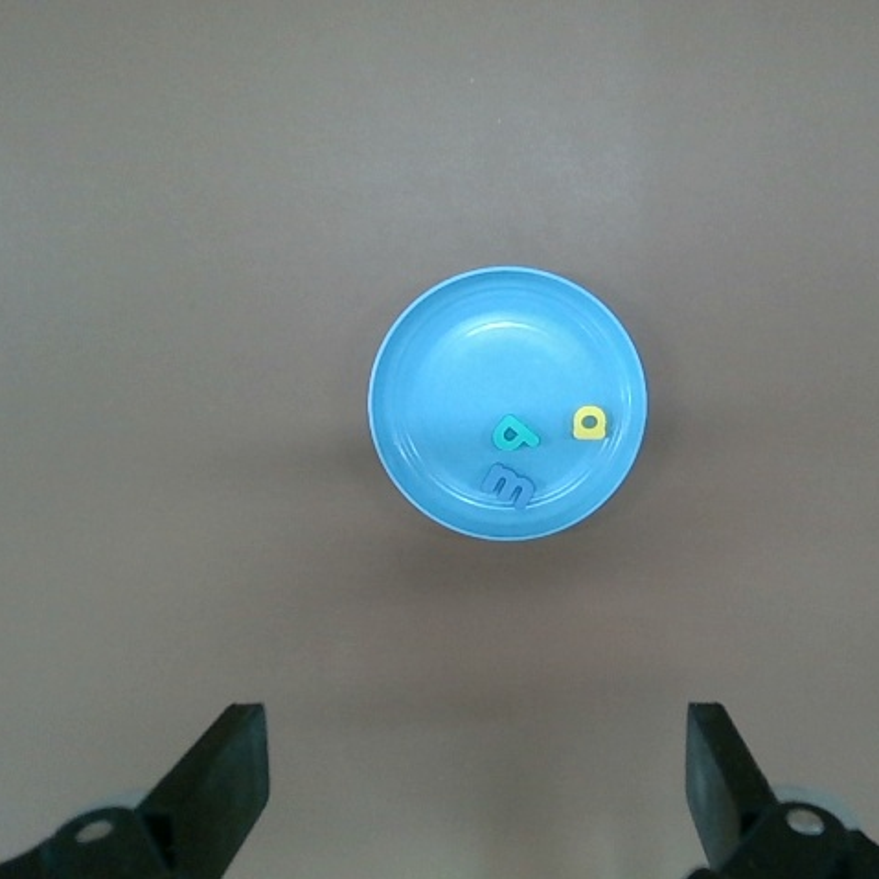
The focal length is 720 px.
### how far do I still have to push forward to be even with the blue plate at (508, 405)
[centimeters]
37.1 cm along the approach axis.

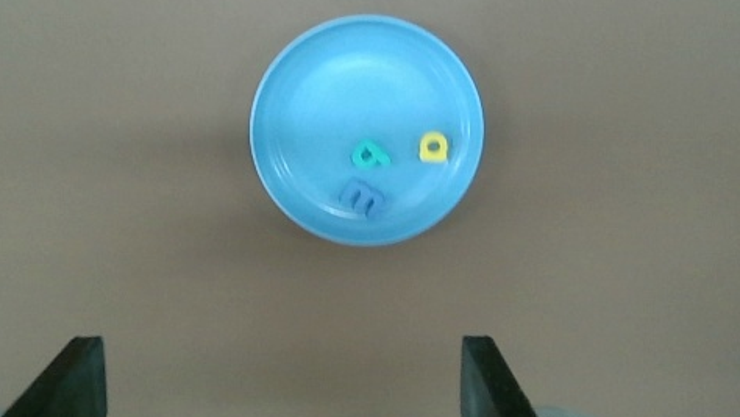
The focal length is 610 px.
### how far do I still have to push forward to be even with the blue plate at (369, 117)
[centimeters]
37.2 cm along the approach axis.

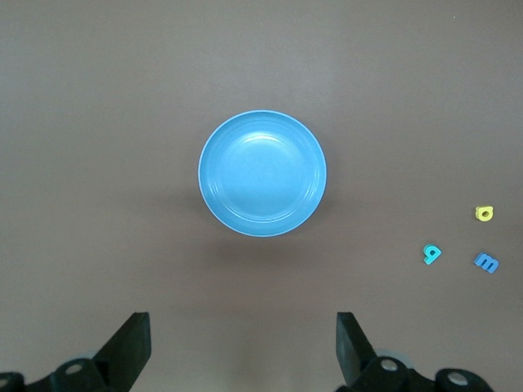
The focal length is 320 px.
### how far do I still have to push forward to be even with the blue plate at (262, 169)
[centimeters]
35.3 cm along the approach axis.

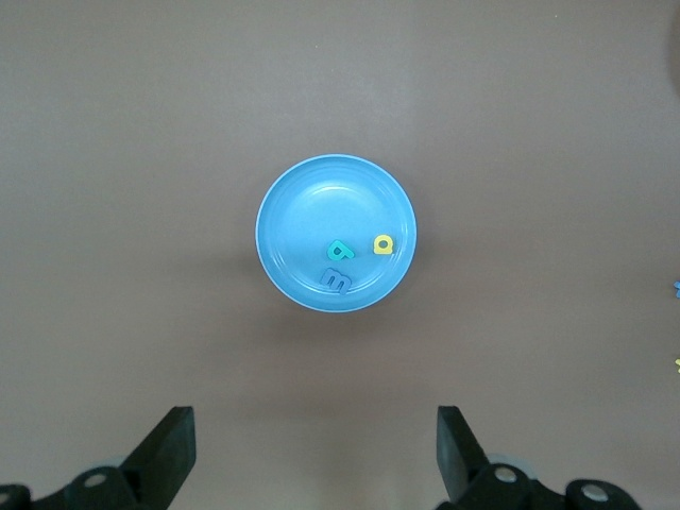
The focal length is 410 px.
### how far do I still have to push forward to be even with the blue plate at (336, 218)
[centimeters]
37.0 cm along the approach axis.

